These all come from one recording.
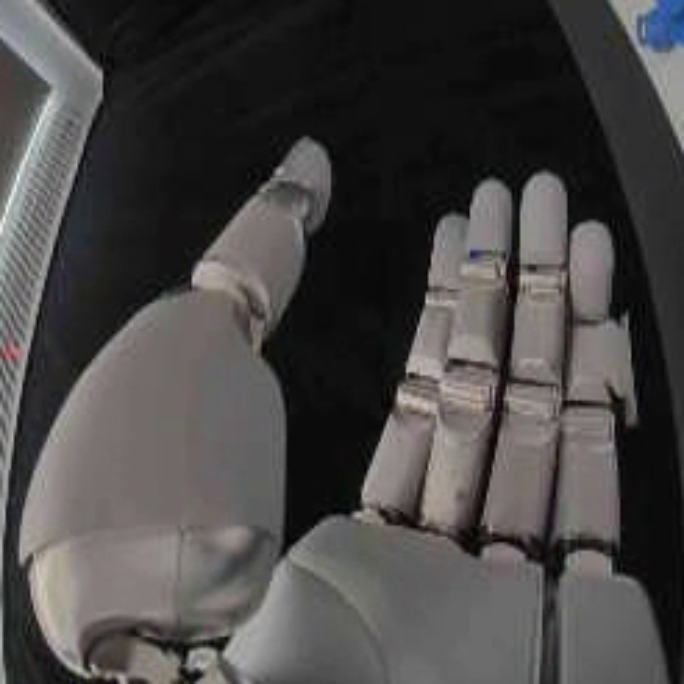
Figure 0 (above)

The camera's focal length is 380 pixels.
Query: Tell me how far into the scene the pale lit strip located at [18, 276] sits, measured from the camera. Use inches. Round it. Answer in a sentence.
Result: Its depth is about 45 in.
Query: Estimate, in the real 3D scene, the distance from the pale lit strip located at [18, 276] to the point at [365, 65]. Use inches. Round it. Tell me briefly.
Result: Estimated: 55 in.
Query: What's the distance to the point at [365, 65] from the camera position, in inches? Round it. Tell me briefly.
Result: Close to 30 in.
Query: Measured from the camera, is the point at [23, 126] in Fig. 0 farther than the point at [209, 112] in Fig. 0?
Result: Yes
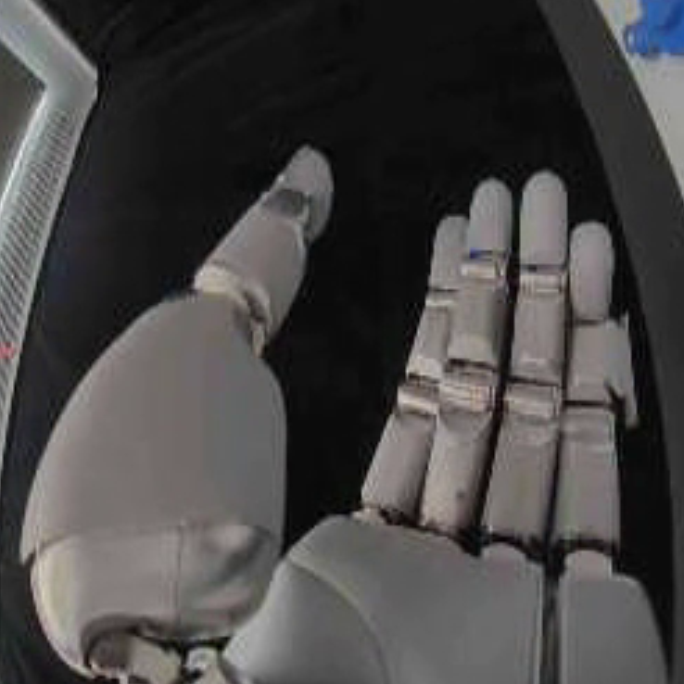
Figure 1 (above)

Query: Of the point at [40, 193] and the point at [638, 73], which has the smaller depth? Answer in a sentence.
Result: The point at [638, 73] is closest.
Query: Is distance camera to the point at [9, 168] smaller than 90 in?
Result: Yes
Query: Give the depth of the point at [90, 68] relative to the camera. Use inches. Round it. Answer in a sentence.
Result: It's 55 in away.
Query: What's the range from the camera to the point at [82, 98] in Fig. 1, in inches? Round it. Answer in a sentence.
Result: I'd say 54 in.
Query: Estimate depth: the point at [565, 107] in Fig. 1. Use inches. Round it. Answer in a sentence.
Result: I'd estimate 22 in.
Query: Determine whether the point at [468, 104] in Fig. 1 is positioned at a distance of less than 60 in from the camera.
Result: Yes
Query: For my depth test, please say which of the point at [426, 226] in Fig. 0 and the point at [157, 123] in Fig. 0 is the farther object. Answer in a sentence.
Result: I'd go with the point at [157, 123] in Fig. 0.
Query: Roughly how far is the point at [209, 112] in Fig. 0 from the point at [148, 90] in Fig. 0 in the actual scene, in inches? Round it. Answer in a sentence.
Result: That's roughly 19 in.
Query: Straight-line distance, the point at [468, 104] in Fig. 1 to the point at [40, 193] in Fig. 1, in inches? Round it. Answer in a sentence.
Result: My estimate is 64 in.
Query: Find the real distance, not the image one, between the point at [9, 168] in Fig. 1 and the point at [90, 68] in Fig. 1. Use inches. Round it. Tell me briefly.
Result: About 23 in, straight-line.
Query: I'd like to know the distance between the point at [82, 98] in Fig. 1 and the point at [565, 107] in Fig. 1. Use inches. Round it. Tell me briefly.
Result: Estimated: 75 in.
